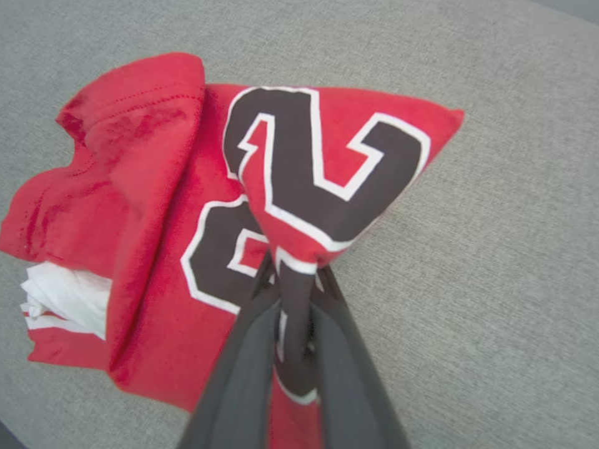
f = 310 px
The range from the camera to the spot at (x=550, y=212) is 0.188 m.
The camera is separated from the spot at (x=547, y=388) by 0.160 m.
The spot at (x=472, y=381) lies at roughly 0.163 m from the camera.
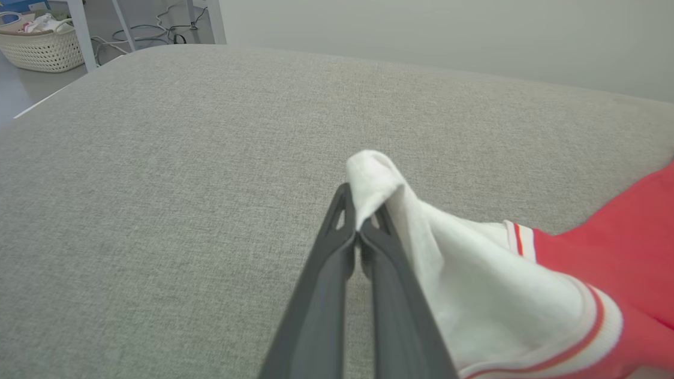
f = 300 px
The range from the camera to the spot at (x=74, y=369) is 0.139 m.
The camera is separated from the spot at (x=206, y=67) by 0.344 m.
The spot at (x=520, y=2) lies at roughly 0.495 m from the camera.
